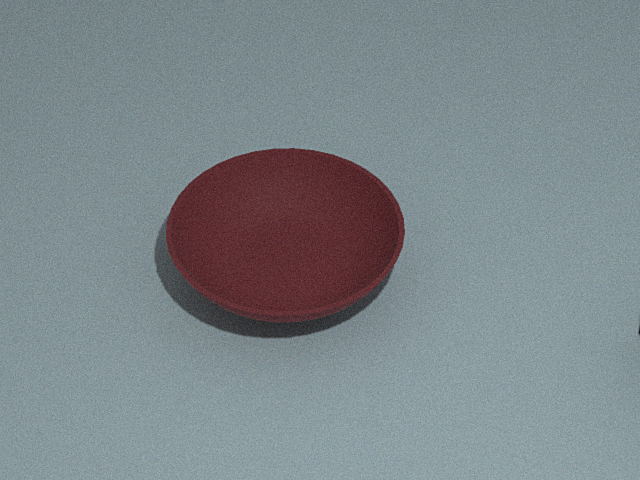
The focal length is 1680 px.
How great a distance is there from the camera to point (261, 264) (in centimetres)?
91.9

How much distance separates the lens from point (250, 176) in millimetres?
942

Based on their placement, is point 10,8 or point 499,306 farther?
point 10,8

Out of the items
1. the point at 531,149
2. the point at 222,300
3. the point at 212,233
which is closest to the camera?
the point at 222,300

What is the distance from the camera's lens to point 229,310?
86.7 centimetres

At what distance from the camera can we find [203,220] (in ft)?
3.037

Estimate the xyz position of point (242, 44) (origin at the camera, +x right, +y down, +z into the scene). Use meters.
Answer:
(-0.049, -0.124, 1.062)

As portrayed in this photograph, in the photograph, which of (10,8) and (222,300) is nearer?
(222,300)

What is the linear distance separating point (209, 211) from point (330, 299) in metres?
0.088

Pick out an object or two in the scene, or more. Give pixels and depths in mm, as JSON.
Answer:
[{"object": "bowl", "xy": [285, 234], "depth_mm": 935}]

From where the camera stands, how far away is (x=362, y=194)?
931 mm

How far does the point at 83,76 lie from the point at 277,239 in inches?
7.56

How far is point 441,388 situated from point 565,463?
76mm

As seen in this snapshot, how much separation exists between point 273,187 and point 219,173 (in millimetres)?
33

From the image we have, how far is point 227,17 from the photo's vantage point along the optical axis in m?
1.082

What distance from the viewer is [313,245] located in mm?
929

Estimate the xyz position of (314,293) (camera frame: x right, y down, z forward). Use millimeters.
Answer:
(-3, 29, 903)

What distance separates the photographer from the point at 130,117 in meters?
1.012
